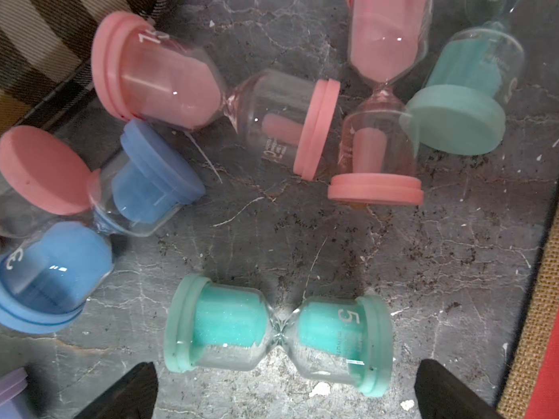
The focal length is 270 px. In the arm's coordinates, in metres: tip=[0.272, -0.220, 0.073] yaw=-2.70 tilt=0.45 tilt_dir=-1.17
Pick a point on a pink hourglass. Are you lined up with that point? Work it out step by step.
Pink hourglass: pixel (157, 78)
Going straight down, the gripper lands at: (284, 321)
Offset right in the image ≈ -0.058 m
Offset up in the image ≈ 0.115 m
Image right, in the arm's axes = (cos(yaw), sin(yaw)) = (cos(-2.70), sin(-2.70)) = (-0.904, -0.427)
Image up, in the arm's axes = (-sin(yaw), cos(yaw)) = (0.427, -0.904)
Move = offset right × image right + offset up × image up = -0.058 × (-0.904, -0.427) + 0.115 × (0.427, -0.904) = (0.102, -0.079) m
Goal = tip + move = (0.272, -0.220) + (0.102, -0.079) = (0.374, -0.299) m
Length of the move = √(0.102² + (-0.079)²) = 0.129 m
Lined up (within 0.02 m)? 0.129 ≥ 0.02, so no
